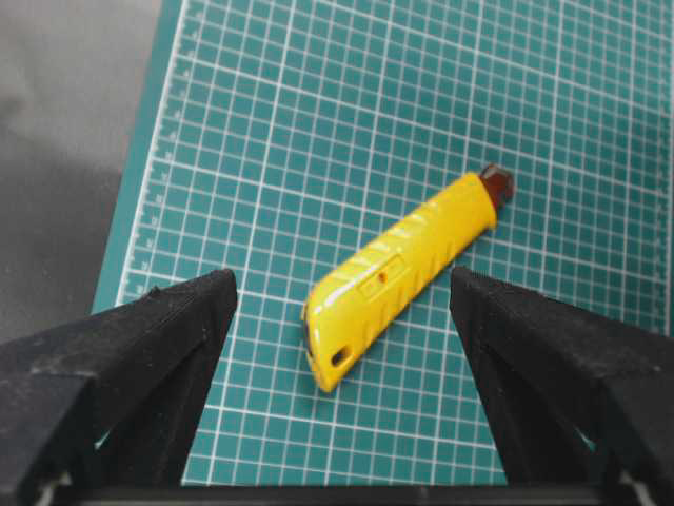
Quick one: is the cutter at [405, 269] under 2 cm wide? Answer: nope
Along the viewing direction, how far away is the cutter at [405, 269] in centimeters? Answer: 29.6 cm
